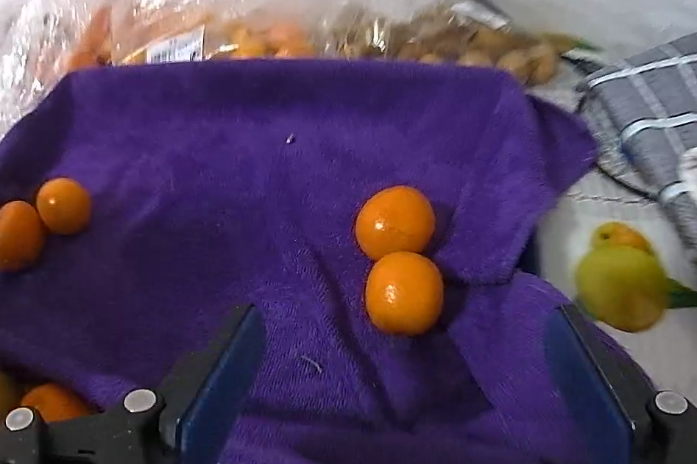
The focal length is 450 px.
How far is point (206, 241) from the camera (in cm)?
20.8
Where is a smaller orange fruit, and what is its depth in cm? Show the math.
Position in the image: (405, 290)
Endpoints: (404, 251), (404, 334)
Span in the image = 334 − 251 = 83 px
Real span ≈ 3.1 cm
Depth = focal length × real span ÷ span in the image = 450 × 3.1 ÷ 83 = 16.8 cm
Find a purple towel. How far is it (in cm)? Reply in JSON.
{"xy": [230, 180], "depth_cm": 23.5}
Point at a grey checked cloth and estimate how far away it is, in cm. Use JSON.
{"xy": [655, 101], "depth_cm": 22.9}
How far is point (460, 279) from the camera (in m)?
0.186
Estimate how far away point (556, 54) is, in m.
0.311
